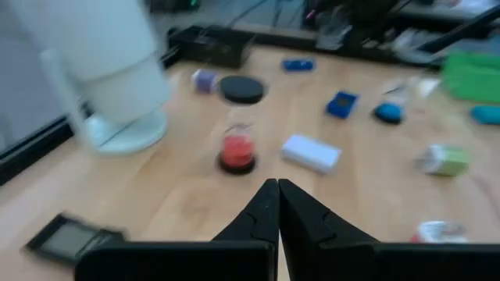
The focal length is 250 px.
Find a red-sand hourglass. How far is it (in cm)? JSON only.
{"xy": [242, 90], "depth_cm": 22.6}
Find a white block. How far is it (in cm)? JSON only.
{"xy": [305, 151], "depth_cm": 29.3}
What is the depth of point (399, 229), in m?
0.235
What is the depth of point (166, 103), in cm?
38.9
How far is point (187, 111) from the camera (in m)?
0.376
